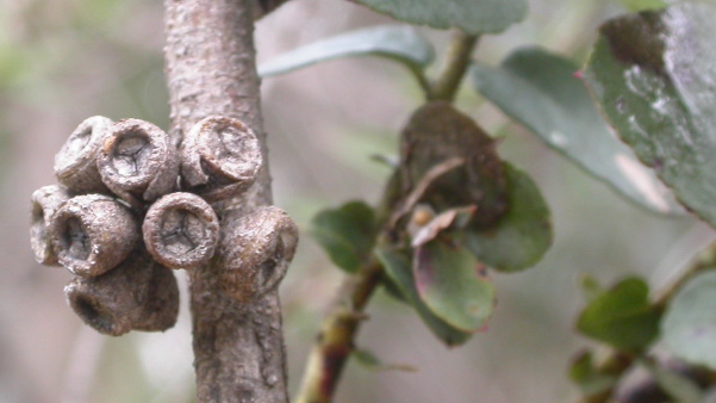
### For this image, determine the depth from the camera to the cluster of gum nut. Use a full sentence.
By my estimate, the cluster of gum nut is 10.7 cm from the camera.

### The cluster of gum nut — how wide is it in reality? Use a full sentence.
The span of the cluster of gum nut from edge to edge is 1.6 cm.

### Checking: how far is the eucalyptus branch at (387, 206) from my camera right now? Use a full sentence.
Relative to the camera, the eucalyptus branch at (387, 206) sits at a depth of 13.1 cm.

